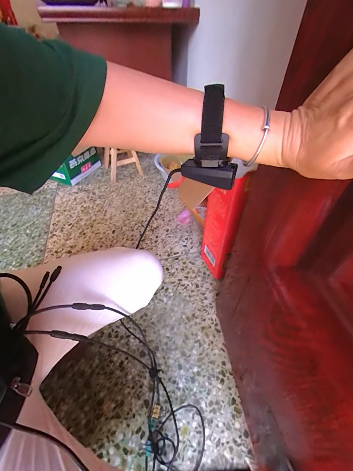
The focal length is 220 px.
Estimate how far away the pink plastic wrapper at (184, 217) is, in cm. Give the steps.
Edges: (189, 210), (178, 221)
True span ≈ 7.7 cm
Span in pixels = √((189 − 178)² + (221 − 210)²) = 16 px
Depth = focal length × true span ÷ span in pixels = 220 × 7.7 ÷ 16 = 105.9 cm
